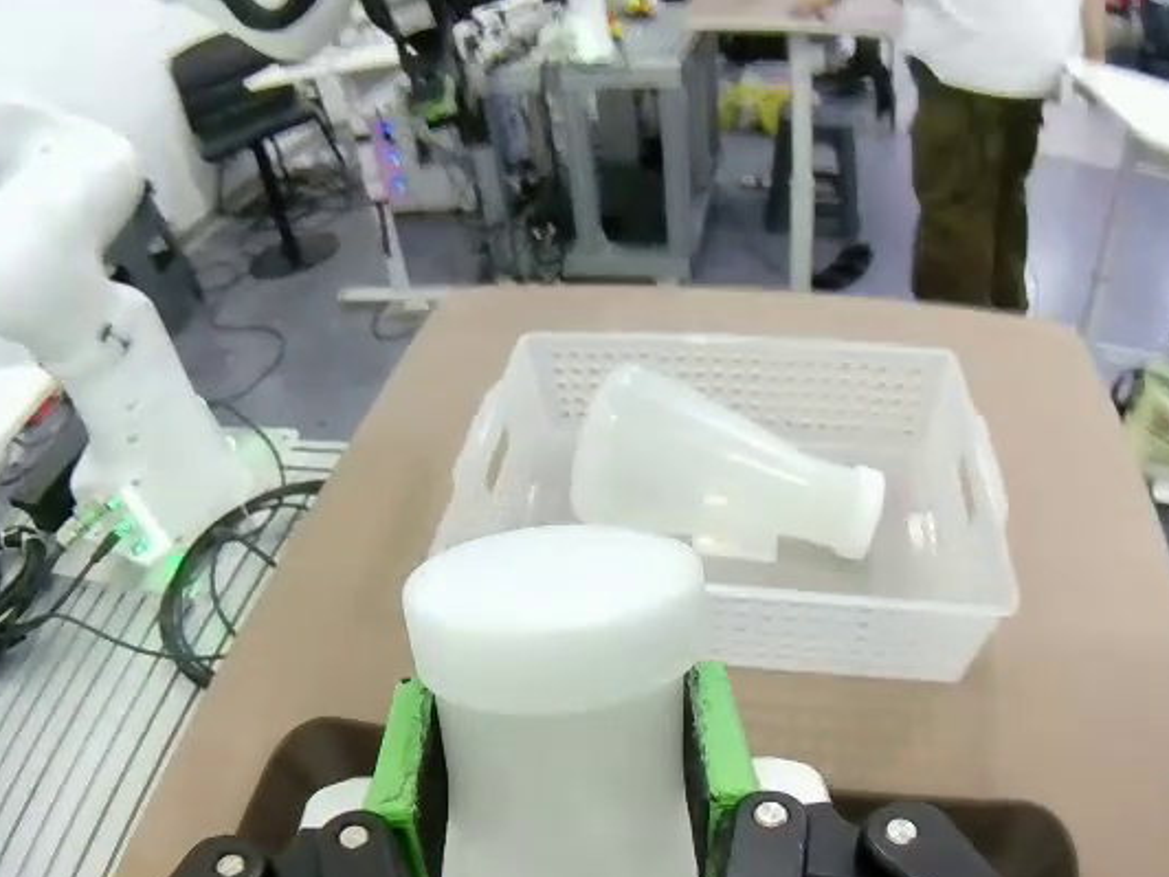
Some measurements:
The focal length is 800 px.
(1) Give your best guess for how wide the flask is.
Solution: 83 mm
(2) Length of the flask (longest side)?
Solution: 168 mm
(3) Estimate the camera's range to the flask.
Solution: 425 mm
